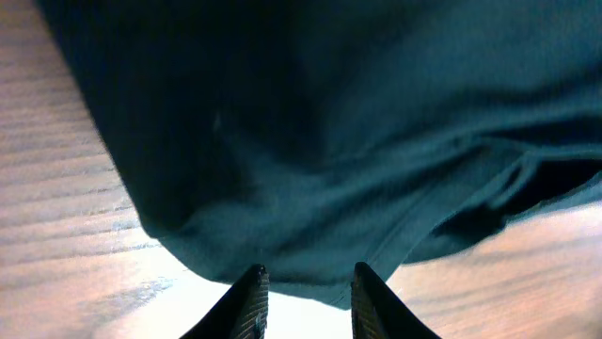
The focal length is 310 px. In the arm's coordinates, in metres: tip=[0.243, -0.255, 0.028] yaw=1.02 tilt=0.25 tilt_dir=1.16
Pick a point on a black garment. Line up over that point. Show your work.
Black garment: at (335, 132)
Where the gripper would land: (282, 222)
Error right in the image ≈ 0.021 m
Error up in the image ≈ 0.036 m
Image right, in the arm's axes = (cos(yaw), sin(yaw)) = (cos(1.02), sin(1.02)) = (0.523, 0.852)
Image up, in the arm's axes = (-sin(yaw), cos(yaw)) = (-0.852, 0.523)
Move = error right × image right + error up × image up = 0.021 × (0.523, 0.852) + 0.036 × (-0.852, 0.523) = (-0.020, 0.037) m
New position = tip + move = (0.243, -0.255) + (-0.020, 0.037) = (0.223, -0.218) m
Distance to move = √((-0.020)² + 0.037²) = 0.042 m
Lined up already (within 0.02 m)? 0.042 ≥ 0.02, so no
